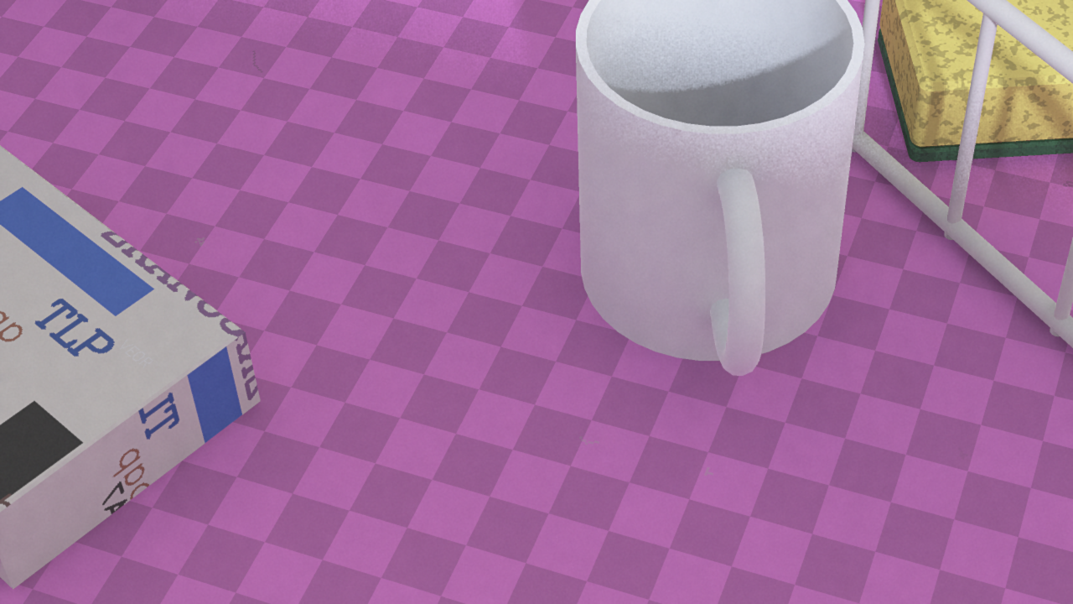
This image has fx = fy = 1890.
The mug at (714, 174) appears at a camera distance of 51.2 centimeters.
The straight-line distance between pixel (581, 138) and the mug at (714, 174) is 4.9 centimeters.
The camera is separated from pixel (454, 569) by 52.1 centimeters.
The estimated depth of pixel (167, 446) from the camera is 54.0 centimeters.
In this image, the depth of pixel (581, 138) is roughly 54.4 centimeters.
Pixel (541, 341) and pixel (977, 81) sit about 15.0 centimeters from each other.
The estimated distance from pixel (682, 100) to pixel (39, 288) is 20.4 centimeters.
